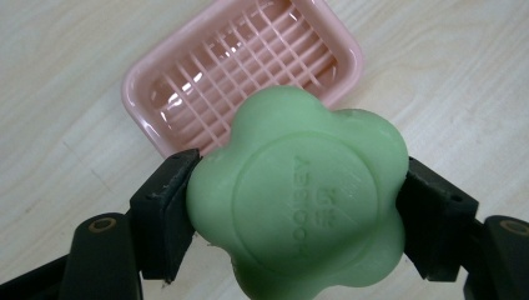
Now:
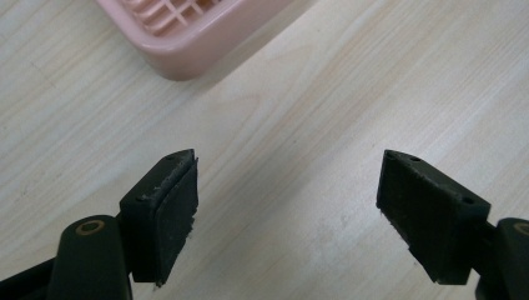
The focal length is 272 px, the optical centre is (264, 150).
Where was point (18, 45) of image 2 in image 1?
[81, 155]
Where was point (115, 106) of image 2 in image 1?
hidden
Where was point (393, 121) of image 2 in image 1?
hidden
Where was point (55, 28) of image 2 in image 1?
[111, 140]
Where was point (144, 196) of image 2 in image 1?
on the gripper
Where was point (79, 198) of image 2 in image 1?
hidden
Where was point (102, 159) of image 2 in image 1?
hidden
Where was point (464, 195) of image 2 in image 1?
on the gripper
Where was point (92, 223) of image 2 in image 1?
on the gripper
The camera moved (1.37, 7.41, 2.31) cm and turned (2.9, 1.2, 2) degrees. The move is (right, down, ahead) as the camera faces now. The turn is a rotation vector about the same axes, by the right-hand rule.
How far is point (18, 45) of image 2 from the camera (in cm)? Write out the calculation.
Same point in image 1: (81, 155)
Lens distortion: small
With the camera's turn undone = (81, 155) rotated by (-2.9, -1.2, -2) degrees = (73, 176)
Parallax in y = 176 − 45 = 131 px
Pixels from centre = 176 − 150 = 26 px
Depth = (focal length × move down − pixels from centre × move ahead) / parallax = (272 × 7.41 − 26 × 2.31) / 131 = (2015.52 − 60.06) / 131 = 1955.46 / 131 = 14.9 cm
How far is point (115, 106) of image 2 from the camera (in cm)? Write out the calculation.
Same point in image 1: hidden, so can't triangulate
Depth by eye ≈ 14.9 cm
